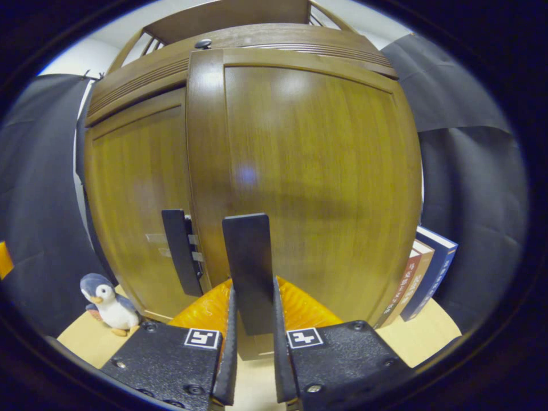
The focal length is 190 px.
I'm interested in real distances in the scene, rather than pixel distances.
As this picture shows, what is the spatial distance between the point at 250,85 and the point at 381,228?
0.771 feet

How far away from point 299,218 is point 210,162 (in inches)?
4.24

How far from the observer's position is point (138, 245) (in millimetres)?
238

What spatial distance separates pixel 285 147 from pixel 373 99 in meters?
0.134

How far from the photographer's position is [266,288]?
0.125m

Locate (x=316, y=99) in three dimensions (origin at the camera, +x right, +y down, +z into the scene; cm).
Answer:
(4.7, -12.3, 15.4)

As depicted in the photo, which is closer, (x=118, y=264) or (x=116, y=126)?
(x=116, y=126)

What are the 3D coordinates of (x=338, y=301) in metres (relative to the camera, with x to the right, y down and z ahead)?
(0.103, 0.161, 0.229)

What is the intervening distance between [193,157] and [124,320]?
1.806 ft

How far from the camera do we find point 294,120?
0.159 metres

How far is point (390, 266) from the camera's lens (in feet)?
0.730

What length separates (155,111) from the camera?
18.6 centimetres

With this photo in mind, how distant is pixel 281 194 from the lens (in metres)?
0.176

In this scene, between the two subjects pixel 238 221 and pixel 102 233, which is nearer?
pixel 238 221

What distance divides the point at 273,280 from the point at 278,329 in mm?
65

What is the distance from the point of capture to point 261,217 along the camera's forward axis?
12.1cm

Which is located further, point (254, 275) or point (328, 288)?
point (328, 288)

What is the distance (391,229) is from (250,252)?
0.191 metres

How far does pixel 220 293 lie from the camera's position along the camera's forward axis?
0.111 m

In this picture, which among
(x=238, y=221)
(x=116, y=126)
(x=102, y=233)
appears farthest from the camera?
(x=102, y=233)

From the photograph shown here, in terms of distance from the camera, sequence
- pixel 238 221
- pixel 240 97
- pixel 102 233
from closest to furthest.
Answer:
pixel 238 221 → pixel 240 97 → pixel 102 233

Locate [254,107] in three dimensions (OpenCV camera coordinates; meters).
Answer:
(-0.016, -0.107, 0.153)

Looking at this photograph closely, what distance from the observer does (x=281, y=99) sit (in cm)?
15.2
